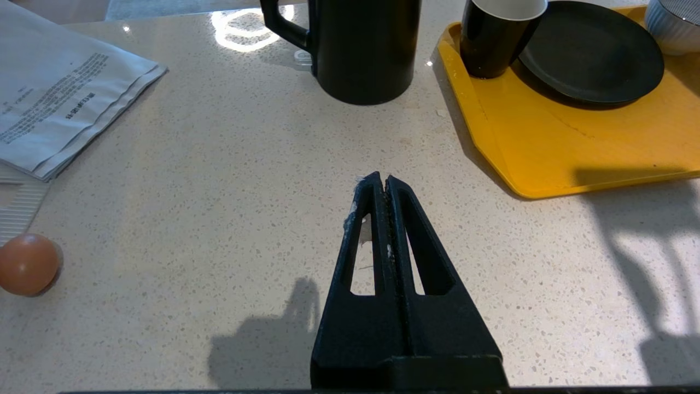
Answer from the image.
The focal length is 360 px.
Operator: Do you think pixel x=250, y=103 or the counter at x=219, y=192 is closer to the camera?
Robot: Pretty sure it's the counter at x=219, y=192.
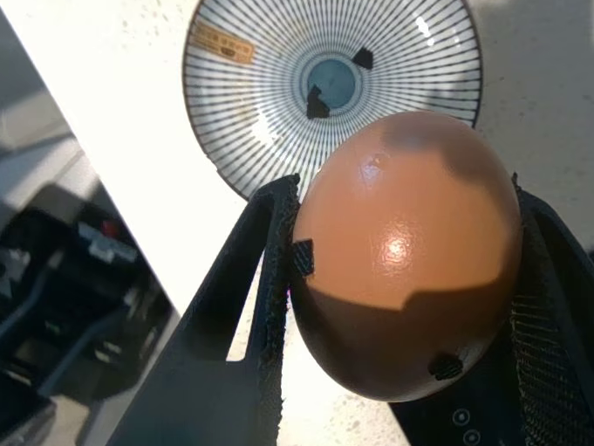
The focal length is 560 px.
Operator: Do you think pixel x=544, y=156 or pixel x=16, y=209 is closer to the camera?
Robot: Pretty sure it's pixel x=544, y=156.
